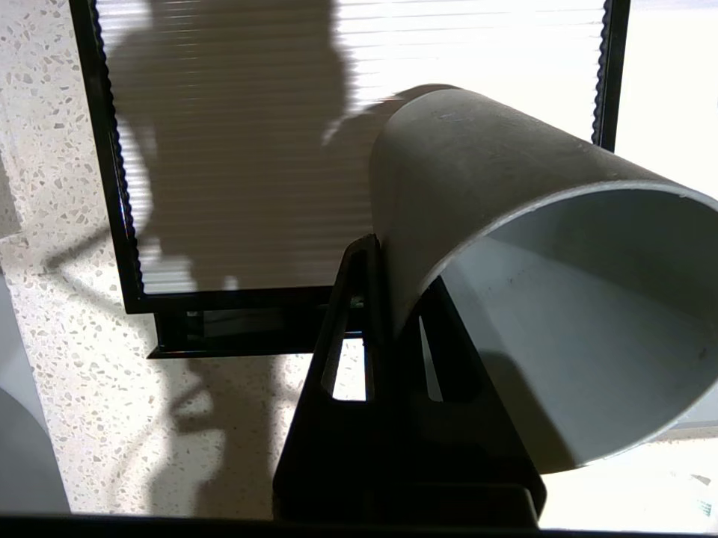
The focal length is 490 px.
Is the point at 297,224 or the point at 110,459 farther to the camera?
the point at 110,459

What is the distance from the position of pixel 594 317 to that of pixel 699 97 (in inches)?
12.84

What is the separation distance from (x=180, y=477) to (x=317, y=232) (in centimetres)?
21.5

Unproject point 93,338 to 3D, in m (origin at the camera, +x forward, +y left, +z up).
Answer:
(0.292, 0.161, -0.043)

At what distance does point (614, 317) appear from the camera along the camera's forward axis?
0.147m

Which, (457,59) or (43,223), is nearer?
(457,59)

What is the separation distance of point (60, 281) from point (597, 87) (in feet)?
0.988

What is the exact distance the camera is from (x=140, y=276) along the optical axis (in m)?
0.216

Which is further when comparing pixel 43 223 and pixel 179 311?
pixel 43 223

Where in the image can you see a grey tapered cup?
[538, 225]

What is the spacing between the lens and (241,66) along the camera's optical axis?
20.1cm

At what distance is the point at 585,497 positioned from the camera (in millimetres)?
340

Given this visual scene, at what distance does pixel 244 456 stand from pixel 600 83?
29.4 centimetres

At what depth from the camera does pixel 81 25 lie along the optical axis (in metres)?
0.189

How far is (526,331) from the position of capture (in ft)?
0.550

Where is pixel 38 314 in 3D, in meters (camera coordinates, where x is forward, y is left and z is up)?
(0.286, 0.192, -0.027)

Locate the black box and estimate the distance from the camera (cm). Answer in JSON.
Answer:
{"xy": [239, 150], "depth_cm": 20.7}

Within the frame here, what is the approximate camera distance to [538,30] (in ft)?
0.696

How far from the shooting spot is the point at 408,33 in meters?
0.207
